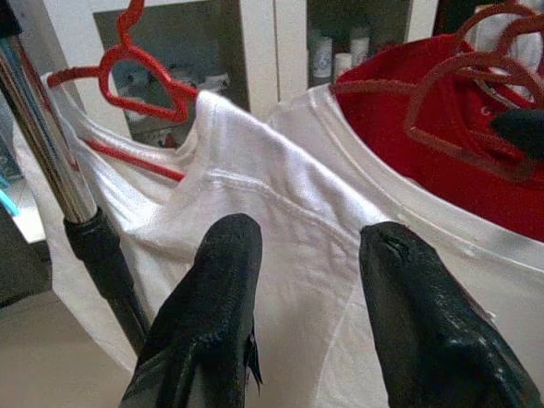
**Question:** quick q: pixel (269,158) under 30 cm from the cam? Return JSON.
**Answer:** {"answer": true}

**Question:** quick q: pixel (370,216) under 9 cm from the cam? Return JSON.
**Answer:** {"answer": false}

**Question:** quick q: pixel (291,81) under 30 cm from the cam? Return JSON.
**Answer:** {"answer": false}

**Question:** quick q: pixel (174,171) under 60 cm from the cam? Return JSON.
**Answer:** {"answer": true}

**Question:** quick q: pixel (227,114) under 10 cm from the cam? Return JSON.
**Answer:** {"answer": false}

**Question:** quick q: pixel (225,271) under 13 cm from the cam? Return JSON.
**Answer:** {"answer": true}

